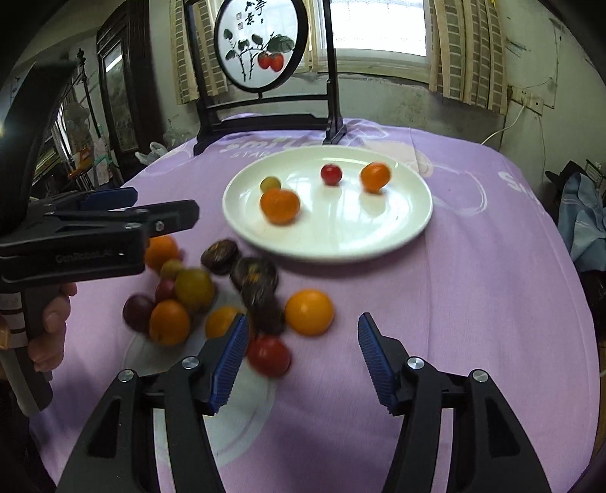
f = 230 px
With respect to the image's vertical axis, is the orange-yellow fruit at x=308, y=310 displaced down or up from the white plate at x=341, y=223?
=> Down
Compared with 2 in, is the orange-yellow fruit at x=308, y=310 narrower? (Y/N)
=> Y
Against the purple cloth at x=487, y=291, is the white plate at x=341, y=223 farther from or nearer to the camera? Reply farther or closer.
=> Farther
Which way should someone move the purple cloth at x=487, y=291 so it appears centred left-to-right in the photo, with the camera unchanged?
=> Left
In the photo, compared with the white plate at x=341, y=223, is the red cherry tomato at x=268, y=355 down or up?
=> Down
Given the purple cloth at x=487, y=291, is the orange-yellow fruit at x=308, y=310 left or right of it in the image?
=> Left
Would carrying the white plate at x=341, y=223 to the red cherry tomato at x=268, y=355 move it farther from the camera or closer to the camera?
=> Closer
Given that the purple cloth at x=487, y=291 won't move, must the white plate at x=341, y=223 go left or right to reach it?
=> Right
